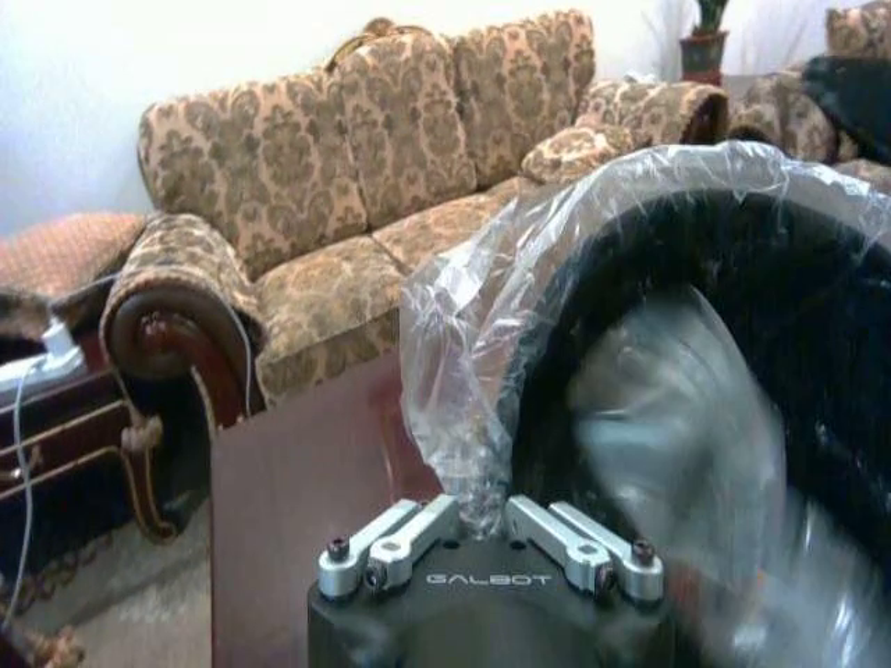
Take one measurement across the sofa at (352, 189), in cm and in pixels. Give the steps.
True span ≈ 214.7 cm
Endpoints: (106, 304), (594, 77)
Span in pixels = √((594 − 106)² + (304 − 77)²) = 538 px
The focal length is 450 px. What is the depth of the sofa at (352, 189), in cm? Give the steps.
Distance = focal length × true span ÷ span in pixels = 450 × 214.7 ÷ 538 = 179.6 cm
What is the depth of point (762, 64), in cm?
316.4
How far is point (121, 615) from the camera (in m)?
1.314
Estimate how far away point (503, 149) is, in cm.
211.1
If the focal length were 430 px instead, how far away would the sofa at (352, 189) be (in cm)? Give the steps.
Distance = focal length × true span ÷ span in pixels = 430 × 214.7 ÷ 538 = 171.6 cm
